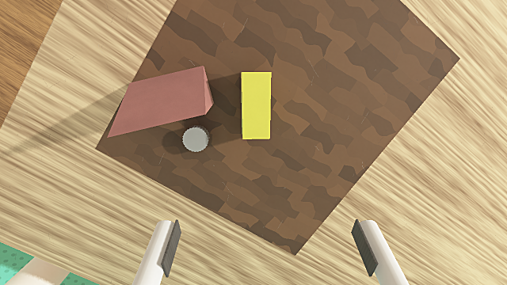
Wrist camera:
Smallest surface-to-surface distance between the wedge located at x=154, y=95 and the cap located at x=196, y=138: 0.021 metres
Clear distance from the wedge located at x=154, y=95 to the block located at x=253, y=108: 0.034 metres
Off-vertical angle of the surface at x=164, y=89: 28°
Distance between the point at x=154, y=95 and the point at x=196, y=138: 0.070 metres
